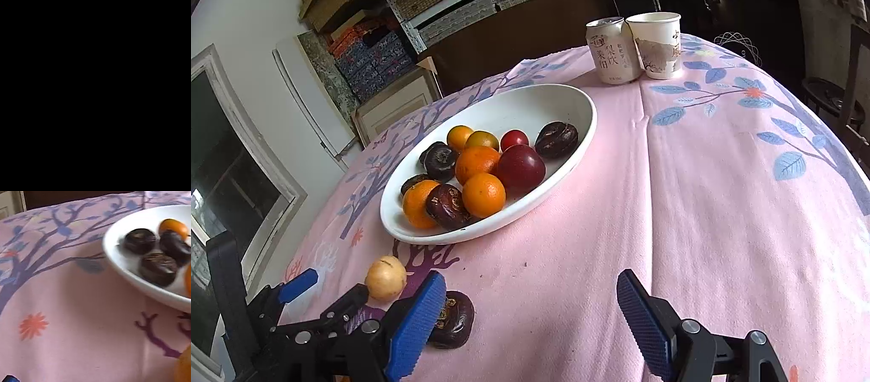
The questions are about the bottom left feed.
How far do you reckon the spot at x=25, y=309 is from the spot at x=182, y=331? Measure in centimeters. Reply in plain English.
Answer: The segment joining the spot at x=25, y=309 and the spot at x=182, y=331 has a length of 16.1 cm.
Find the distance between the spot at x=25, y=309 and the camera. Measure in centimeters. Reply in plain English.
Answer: The estimated depth of the spot at x=25, y=309 from the camera is 22.8 cm.
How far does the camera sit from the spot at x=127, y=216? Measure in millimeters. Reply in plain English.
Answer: From the lens, the spot at x=127, y=216 is about 302 mm away.
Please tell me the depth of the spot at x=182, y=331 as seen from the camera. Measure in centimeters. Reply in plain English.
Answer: From where the picture was taken, the spot at x=182, y=331 is about 16.8 cm away.
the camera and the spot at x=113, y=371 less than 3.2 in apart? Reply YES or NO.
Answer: NO
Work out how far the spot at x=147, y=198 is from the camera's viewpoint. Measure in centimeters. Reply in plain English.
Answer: The camera sees the spot at x=147, y=198 at a depth of 45.9 cm.
